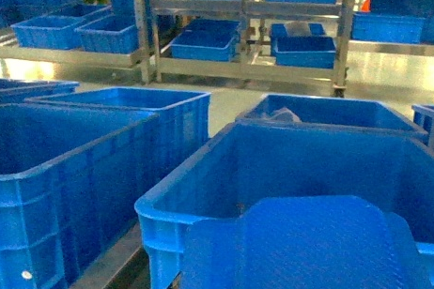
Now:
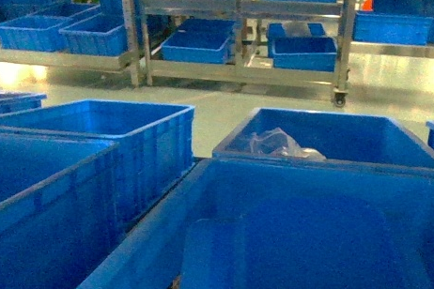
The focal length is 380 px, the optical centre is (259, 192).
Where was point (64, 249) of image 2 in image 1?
[125, 186]
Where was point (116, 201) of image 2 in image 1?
[155, 160]
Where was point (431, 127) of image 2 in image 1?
[415, 109]
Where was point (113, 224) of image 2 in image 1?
[154, 178]
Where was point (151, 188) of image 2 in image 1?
[178, 157]
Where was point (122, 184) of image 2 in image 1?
[159, 148]
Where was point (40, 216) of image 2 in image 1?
[114, 156]
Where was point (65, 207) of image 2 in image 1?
[126, 155]
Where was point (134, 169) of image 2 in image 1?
[167, 138]
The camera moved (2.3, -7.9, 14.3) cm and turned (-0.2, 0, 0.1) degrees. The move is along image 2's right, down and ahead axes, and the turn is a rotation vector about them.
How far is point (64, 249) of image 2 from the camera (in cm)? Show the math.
Match in image 1: (125, 186)
Lens distortion: small
Without the rotation = (125, 186) rotated by (0.2, 0, -0.1) degrees = (125, 185)
Disparity in y = 185 − 249 = -64 px
Pixels from centre = 185 − 192 = -7 px
Depth = (focal length × move down − pixels from centre × move ahead) ÷ disparity = (380 × (-7.9) − (-7) × 14.3) ÷ (-64) = (-3002 − (-100.1)) ÷ (-64) = -2901.9 ÷ (-64) = 45.3 cm
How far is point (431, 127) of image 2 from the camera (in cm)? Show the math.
Match in image 1: (415, 109)
Lens distortion: small
Without the rotation = (415, 109) rotated by (0.2, 0, -0.1) degrees = (415, 107)
Disparity in y = 107 − 127 = -20 px
Pixels from centre = 107 − 192 = -85 px
Depth = (focal length × move down − pixels from centre × move ahead) ÷ disparity = (380 × (-7.9) − (-85) × 14.3) ÷ (-20) = (-3002 − (-1215.5)) ÷ (-20) = -1786.5 ÷ (-20) = 89.3 cm
